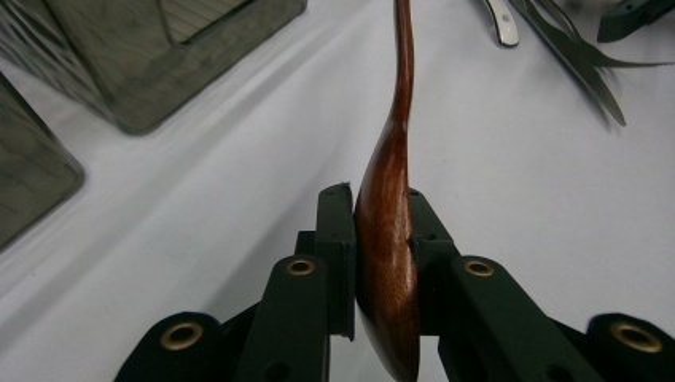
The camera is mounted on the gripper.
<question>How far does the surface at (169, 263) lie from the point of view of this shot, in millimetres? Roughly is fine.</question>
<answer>About 140 millimetres.</answer>
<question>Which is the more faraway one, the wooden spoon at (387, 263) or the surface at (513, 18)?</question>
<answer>The surface at (513, 18).</answer>
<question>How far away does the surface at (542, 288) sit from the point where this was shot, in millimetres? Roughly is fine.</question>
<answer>About 156 millimetres.</answer>
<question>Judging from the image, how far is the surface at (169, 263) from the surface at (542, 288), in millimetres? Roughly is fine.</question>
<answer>About 162 millimetres.</answer>
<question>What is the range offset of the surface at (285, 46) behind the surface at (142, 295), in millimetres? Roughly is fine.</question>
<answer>About 83 millimetres.</answer>
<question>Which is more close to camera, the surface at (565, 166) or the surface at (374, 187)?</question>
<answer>The surface at (374, 187).</answer>
